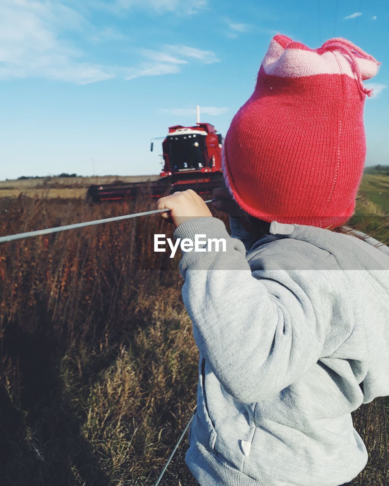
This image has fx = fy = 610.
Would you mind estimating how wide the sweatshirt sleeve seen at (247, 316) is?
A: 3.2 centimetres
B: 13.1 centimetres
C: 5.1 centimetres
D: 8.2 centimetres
B

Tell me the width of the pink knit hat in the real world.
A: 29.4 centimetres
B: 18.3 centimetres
B

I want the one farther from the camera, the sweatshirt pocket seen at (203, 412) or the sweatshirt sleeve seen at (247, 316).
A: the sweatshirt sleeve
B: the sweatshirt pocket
B

